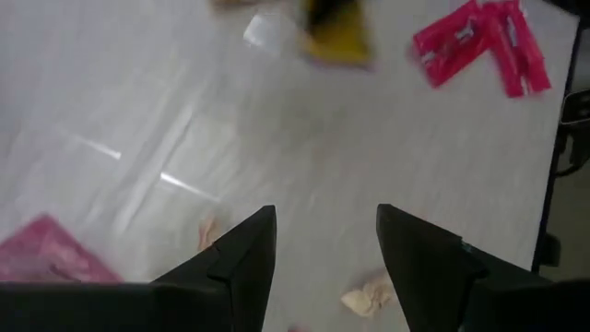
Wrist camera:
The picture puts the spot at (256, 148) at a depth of nine inches.
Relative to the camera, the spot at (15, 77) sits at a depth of eight inches.
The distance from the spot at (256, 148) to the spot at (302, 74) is three inches.
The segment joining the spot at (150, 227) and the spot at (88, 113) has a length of four inches.
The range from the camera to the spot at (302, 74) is ten inches.
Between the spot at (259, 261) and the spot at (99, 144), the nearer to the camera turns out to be the spot at (259, 261).
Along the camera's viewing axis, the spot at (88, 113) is eight inches out.
